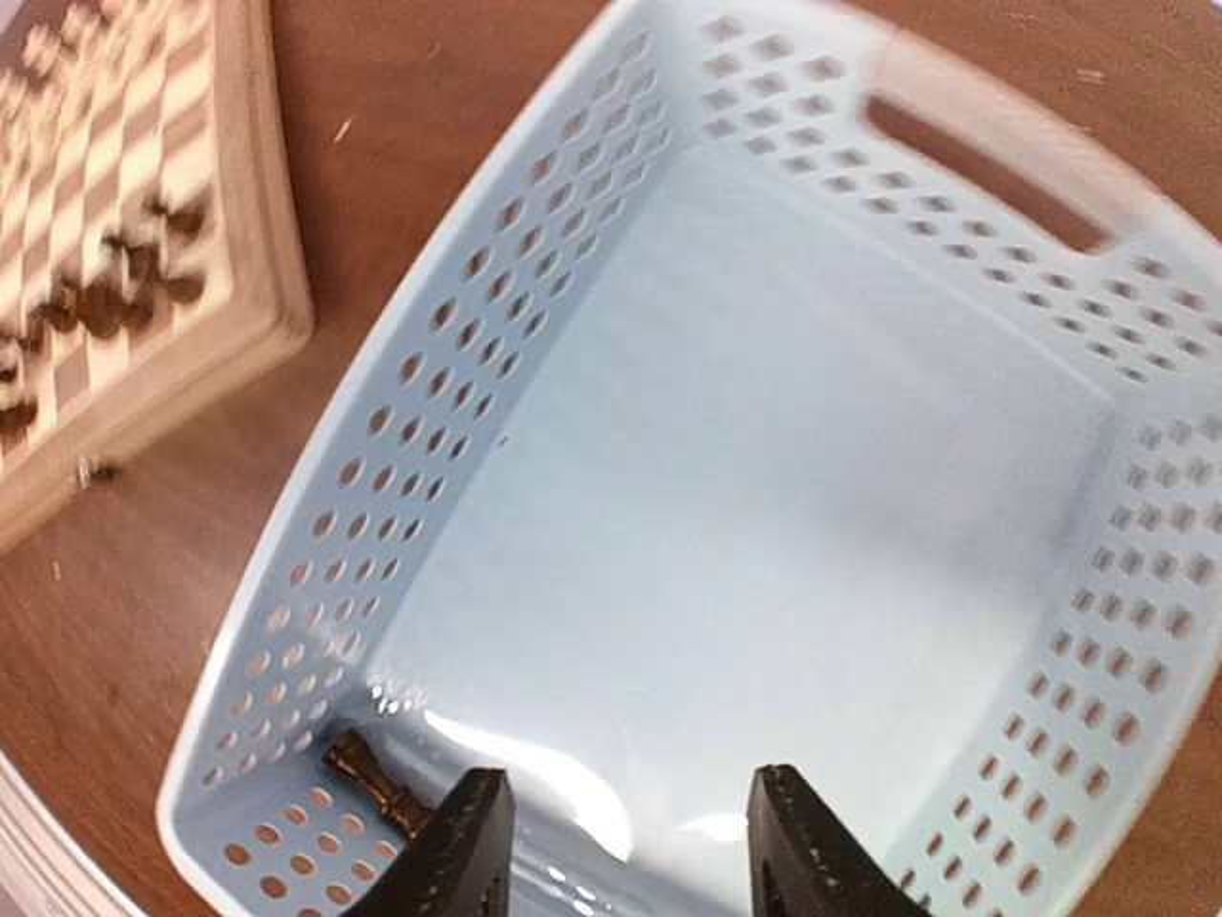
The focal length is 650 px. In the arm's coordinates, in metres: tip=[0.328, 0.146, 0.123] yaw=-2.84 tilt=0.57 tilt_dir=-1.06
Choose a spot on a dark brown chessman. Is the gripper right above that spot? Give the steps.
Dark brown chessman: at (350, 755)
Spot straight below the gripper: (676, 670)
Error right in the image ≈ -0.117 m
Error up in the image ≈ -0.036 m
Image right, in the arm's axes = (cos(yaw), sin(yaw)) = (cos(-2.84), sin(-2.84)) = (-0.955, -0.297)
Image up, in the arm's axes = (-sin(yaw), cos(yaw)) = (0.297, -0.955)
Move = error right × image right + error up × image up = -0.117 × (-0.955, -0.297) + (-0.036) × (0.297, -0.955) = (0.101, 0.069) m
Goal = tip + move = (0.328, 0.146) + (0.101, 0.069) = (0.429, 0.215) m
Distance to move = √(0.101² + 0.069²) = 0.122 m
Lined up (within 0.02 m)? 0.122 ≥ 0.02, so no
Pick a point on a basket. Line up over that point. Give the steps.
Basket: at (745, 447)
Spot straight below the gripper: (676, 670)
Error right in the image ≈ 0.024 m
Error up in the image ≈ 0.072 m
Image right, in the arm's axes = (cos(yaw), sin(yaw)) = (cos(-2.84), sin(-2.84)) = (-0.955, -0.297)
Image up, in the arm's axes = (-sin(yaw), cos(yaw)) = (0.297, -0.955)
Move = error right × image right + error up × image up = 0.024 × (-0.955, -0.297) + 0.072 × (0.297, -0.955) = (-0.002, -0.076) m
Goal = tip + move = (0.328, 0.146) + (-0.002, -0.076) = (0.326, 0.070) m
Distance to move = √((-0.002)² + (-0.076)²) = 0.076 m
Lined up to begin with (within 0.02 m)? 0.076 ≥ 0.02, so no
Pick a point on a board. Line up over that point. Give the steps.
Board: at (155, 287)
Spot straight below the gripper: (676, 670)
Error right in the image ≈ -0.216 m
Error up in the image ≈ 0.149 m
Image right, in the arm's axes = (cos(yaw), sin(yaw)) = (cos(-2.84), sin(-2.84)) = (-0.955, -0.297)
Image up, in the arm's axes = (-sin(yaw), cos(yaw)) = (0.297, -0.955)
Move = error right × image right + error up × image up = -0.216 × (-0.955, -0.297) + 0.149 × (0.297, -0.955) = (0.251, -0.078) m
Goal = tip + move = (0.328, 0.146) + (0.251, -0.078) = (0.579, 0.068) m
Distance to move = √(0.251² + (-0.078)²) = 0.263 m
Lined up to begin with (within 0.02 m)? 0.263 ≥ 0.02, so no
